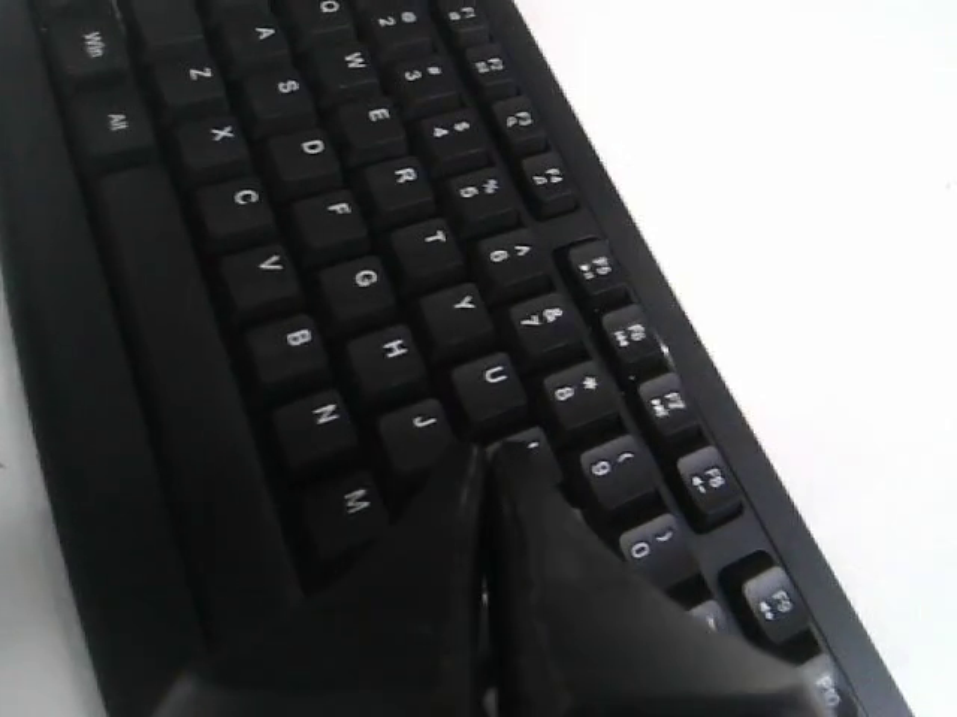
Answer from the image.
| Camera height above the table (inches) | 6.8 |
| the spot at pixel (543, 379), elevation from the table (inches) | 0.9 |
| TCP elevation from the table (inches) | 2.1 |
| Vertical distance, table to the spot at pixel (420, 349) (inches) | 0.8 |
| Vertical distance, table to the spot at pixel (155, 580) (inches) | 0.7 |
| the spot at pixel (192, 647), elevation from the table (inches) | 0.7 |
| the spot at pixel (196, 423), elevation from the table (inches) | 0.8 |
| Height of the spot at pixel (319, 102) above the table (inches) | 0.8 |
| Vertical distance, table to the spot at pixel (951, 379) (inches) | 0.0 |
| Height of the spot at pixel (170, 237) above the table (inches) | 0.8 |
